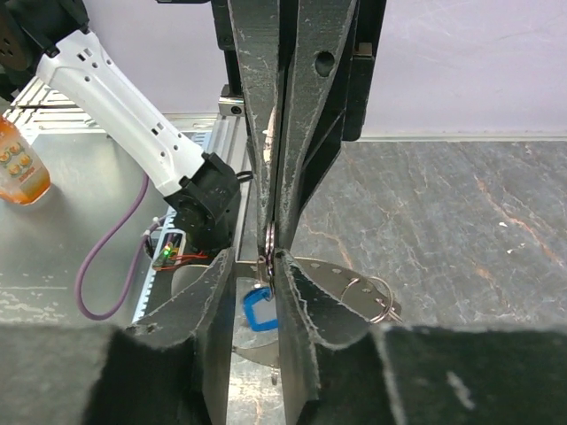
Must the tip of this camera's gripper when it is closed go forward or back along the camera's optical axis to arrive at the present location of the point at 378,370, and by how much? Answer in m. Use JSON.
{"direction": "back", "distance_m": 0.117}

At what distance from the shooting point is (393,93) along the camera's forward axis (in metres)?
0.722

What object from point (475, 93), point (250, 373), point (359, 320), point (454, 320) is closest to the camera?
point (359, 320)

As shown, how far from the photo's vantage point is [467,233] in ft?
1.866

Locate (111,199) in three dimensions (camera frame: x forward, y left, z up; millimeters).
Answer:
(638, 296, 22)

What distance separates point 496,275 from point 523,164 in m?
0.234

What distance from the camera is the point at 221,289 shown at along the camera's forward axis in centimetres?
10.0

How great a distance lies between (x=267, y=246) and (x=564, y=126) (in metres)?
0.822

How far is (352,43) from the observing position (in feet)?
0.528

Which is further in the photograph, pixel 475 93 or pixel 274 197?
pixel 475 93

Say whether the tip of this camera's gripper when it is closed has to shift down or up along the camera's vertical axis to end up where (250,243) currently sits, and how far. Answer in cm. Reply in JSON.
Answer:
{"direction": "down", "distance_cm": 2.9}

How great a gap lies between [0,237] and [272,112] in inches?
25.38

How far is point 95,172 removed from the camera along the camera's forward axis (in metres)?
0.683

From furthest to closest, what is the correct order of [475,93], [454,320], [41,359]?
[475,93]
[454,320]
[41,359]

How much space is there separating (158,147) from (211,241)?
0.157m

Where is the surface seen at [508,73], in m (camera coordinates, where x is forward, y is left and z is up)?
(0.678, -0.385, 0.239)

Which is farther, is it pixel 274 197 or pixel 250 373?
pixel 250 373

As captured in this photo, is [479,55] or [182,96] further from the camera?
[182,96]

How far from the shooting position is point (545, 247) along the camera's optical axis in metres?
0.548

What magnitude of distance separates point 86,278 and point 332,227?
373 millimetres

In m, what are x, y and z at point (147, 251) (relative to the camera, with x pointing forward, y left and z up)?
(0.568, 0.207, -0.059)

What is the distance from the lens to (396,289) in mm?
516

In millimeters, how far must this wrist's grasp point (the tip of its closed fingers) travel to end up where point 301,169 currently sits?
40

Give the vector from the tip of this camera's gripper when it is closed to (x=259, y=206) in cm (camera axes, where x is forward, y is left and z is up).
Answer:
(0.9, -0.1, 2.0)

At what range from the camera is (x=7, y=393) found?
1.14 inches

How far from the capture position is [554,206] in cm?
59.3

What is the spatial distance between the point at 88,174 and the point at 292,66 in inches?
25.29
